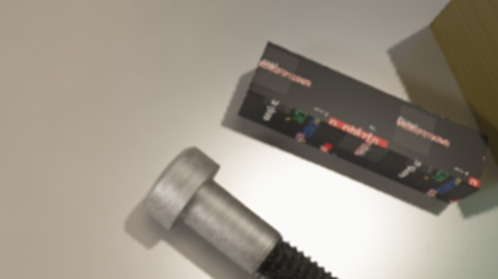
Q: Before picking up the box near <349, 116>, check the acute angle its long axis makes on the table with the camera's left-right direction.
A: 19°
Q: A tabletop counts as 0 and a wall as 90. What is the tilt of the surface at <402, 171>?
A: 90°
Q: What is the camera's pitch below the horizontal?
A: 64°
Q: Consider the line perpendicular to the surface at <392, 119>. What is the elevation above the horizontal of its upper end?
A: 90°
